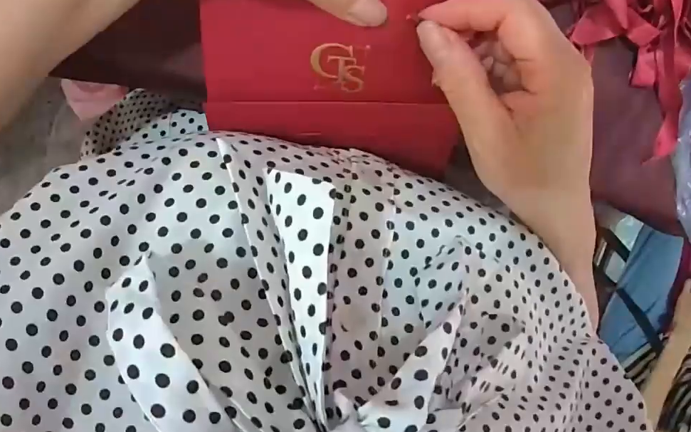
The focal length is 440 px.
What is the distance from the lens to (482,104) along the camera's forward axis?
0.171 meters

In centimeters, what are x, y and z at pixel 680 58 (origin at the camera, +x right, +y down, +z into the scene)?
(28.1, -12.4, 26.6)

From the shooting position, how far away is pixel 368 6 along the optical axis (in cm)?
16.3

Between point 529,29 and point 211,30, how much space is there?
14.2cm

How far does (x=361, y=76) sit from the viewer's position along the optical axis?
0.199m

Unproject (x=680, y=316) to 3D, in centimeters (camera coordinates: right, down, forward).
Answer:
(63.9, 20.6, 63.7)

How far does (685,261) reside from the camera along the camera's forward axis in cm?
73.7

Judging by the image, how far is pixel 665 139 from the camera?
0.312 meters

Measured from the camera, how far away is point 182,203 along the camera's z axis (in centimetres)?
15.4

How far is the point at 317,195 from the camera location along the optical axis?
0.140 metres

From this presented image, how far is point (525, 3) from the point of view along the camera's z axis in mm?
147

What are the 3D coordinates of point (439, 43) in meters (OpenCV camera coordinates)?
(0.040, -0.071, 0.169)

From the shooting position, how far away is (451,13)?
0.160 metres
